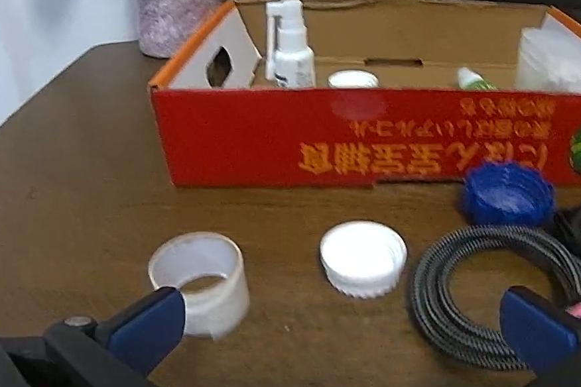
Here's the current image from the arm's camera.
To get the blue cap at 507,194 out of the picture by the shortest sideways route, do I slide it left or right? -> Right
Treating the picture as a map oriented with north at the top, which is further south: the white cap at 363,258 or the blue cap at 507,194? -> The white cap
Drag the blue cap at 507,194 horizontally toward the nearest side edge of the frame. Which of its sides is at the front, left or right? -> Right
Because of the red cardboard box at 406,138, which side of the frame is the safe lane, right or left? -> Left
